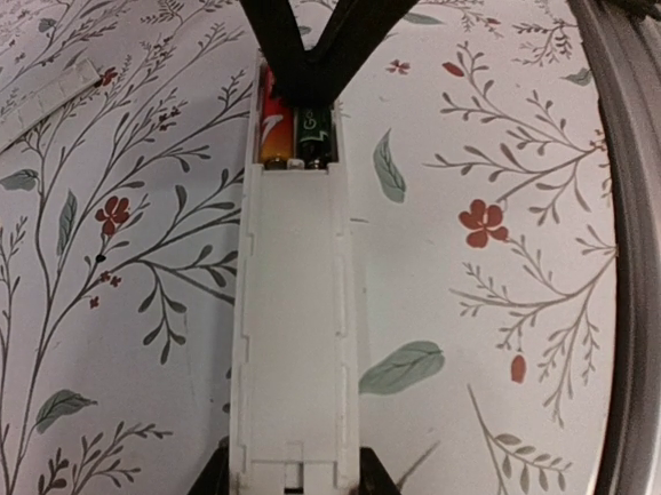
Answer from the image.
Input: What distance along the pointing axis separates the jaws from the red battery near 275,118?
Output: 6.0 cm along the approach axis.
Input: The dark battery near 315,128 closer than 4 cm to the fingertips?
Output: nope
Input: to point at the red battery near 275,118 how must the gripper move in left right and up down
Output: You'd go 0.6 cm left and 7.9 cm up.
Input: What's the straight-line gap from fingertip to the remote near 293,342?
Output: That's about 3.6 cm.
